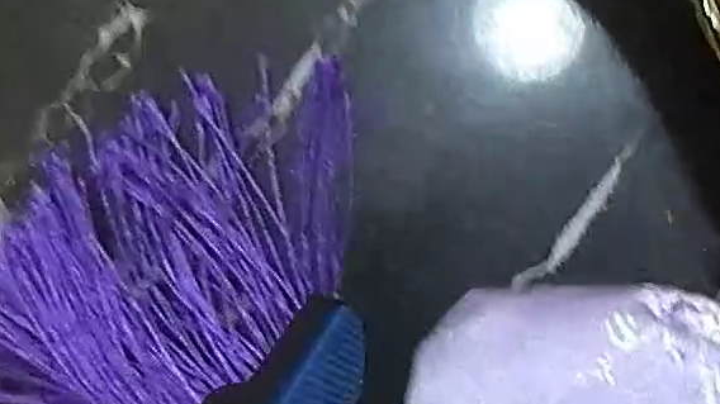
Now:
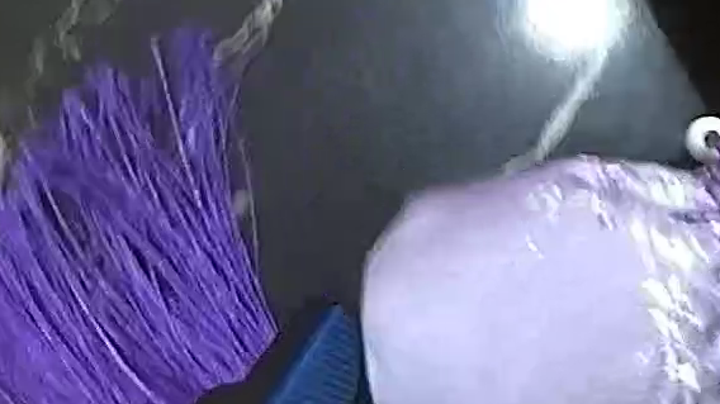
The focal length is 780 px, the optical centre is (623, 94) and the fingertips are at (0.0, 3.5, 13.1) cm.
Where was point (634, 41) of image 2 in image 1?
[647, 158]
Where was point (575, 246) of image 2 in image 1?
[645, 377]
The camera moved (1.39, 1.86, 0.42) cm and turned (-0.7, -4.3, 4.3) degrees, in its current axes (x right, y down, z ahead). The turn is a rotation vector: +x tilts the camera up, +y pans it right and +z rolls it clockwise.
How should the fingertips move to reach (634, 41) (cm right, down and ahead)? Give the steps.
In image 1: (647, 158)
Lens distortion: small
With the camera's turn undone = (647, 158) rotated by (0.7, 4.3, -4.3) degrees = (710, 145)
Disparity in y = 145 - 41 = 104 px
Pixels from centre = 145 - 94 = 51 px
Depth = (focal length * move down - pixels from centre * move ahead) / disparity = (780 * 1.86 - 51 * 0.42) / 104 = (1450.8 - 21.42) / 104 = 1429.38 / 104 = 13.7 cm
Right of the camera = (x - centre x) * depth / focal length = (634 - 623) * 13.7 / 780 = 0.2 cm
Down from the camera = (y - centre y) * depth / focal length = (41 - 94) * 13.7 / 780 = -0.9 cm
From the fingertips = (right, down, depth) - fingertips = (0.2, -0.9, 13.7) - (0.0, 3.5, 13.1) = (0.2, -4.4, 0.6) cm
Between the fingers? no
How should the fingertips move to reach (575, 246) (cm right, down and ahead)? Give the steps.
In image 1: (645, 377)
Lens distortion: too large to triangulate
Depth by eye ≈ 9.8 cm
Right of the camera = (x - centre x) * depth / focal length = (575 - 623) * 9.8 / 780 = -0.6 cm
Down from the camera = (y - centre y) * depth / focal length = (246 - 94) * 9.8 / 780 = 1.9 cm
From the fingertips = (right, down, depth) - fingertips = (-0.6, 1.9, 9.8) - (0.0, 3.5, 13.1) = (-0.6, -1.6, -3.3) cm
Between the fingers? no
